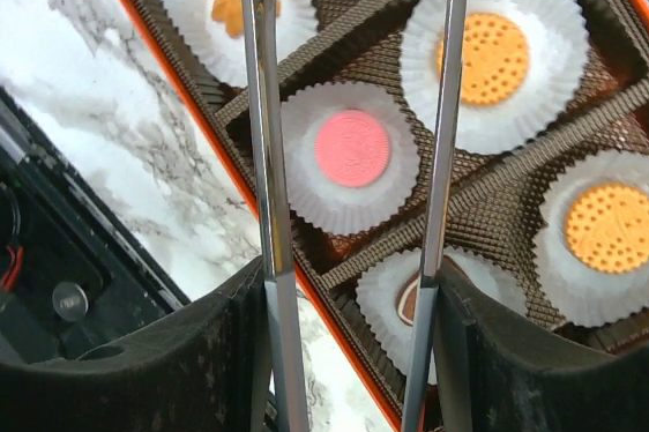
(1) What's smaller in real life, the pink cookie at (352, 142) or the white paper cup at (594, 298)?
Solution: the pink cookie
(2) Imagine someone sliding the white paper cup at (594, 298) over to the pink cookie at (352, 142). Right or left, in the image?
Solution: left
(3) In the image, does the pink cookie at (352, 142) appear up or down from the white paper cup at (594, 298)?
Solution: up
